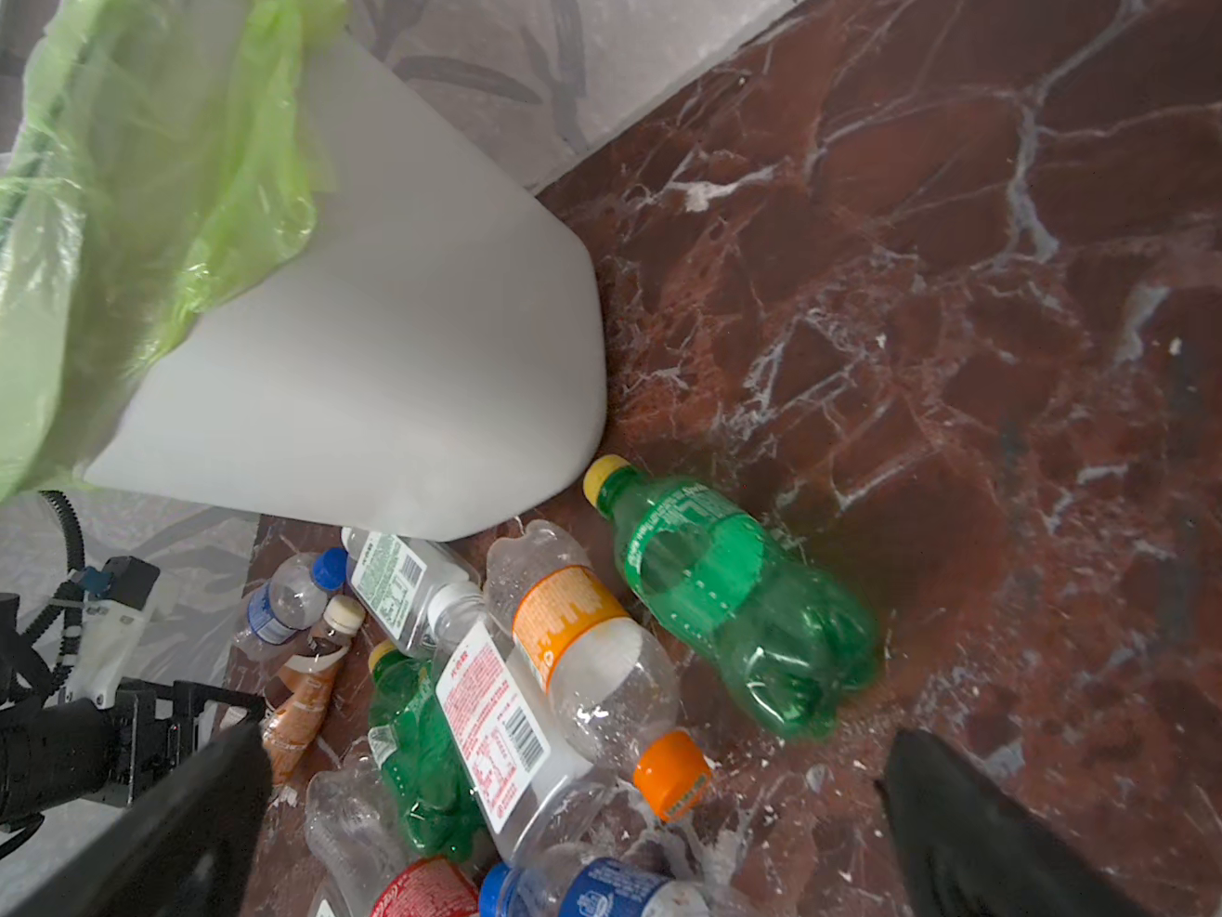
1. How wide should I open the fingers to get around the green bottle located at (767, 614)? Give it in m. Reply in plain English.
The green bottle located at (767, 614) measures 0.056 m across.
